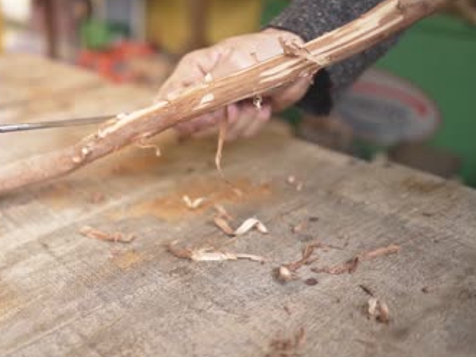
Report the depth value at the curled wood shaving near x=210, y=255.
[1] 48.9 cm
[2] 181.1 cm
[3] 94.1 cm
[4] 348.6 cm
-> [1] 48.9 cm
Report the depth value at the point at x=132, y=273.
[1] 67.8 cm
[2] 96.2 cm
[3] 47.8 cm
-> [3] 47.8 cm
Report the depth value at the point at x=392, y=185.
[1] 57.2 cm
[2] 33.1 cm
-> [1] 57.2 cm
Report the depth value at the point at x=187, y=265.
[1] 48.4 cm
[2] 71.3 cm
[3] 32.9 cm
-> [1] 48.4 cm
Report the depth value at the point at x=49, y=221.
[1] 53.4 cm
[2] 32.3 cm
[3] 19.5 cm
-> [1] 53.4 cm
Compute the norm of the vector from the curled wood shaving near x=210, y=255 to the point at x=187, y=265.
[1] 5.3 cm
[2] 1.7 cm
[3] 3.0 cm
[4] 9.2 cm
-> [2] 1.7 cm
